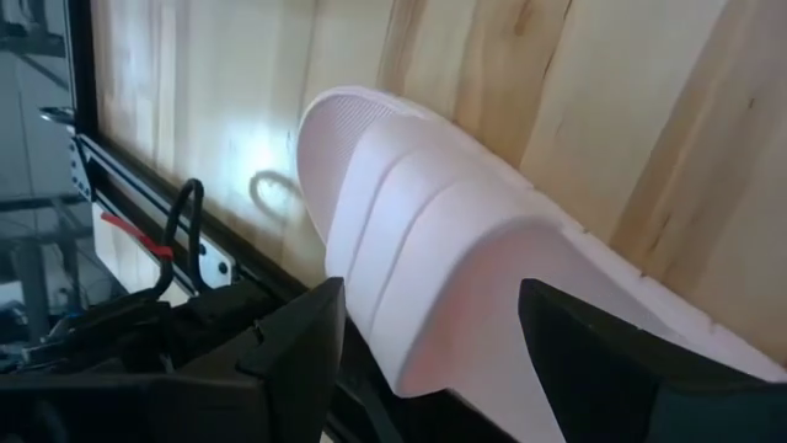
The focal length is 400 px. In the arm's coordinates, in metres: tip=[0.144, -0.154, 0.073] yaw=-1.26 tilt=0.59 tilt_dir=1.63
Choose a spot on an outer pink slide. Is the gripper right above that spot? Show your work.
Outer pink slide: at (440, 228)
Going straight down, the gripper lands at: (471, 269)
Error right in the picture ≈ -0.013 m
Error up in the picture ≈ 0.013 m
Picture right, in the arm's axes = (cos(yaw), sin(yaw)) = (cos(-1.26), sin(-1.26)) = (0.306, -0.952)
Picture up, in the arm's axes = (-sin(yaw), cos(yaw)) = (0.952, 0.306)
Move = error right × picture right + error up × picture up = -0.013 × (0.306, -0.952) + 0.013 × (0.952, 0.306) = (0.008, 0.016) m
Goal = tip + move = (0.144, -0.154) + (0.008, 0.016) = (0.152, -0.138) m
Distance to move = √(0.008² + 0.016²) = 0.018 m
Lined up (within 0.02 m)? 0.018 < 0.02, so yes
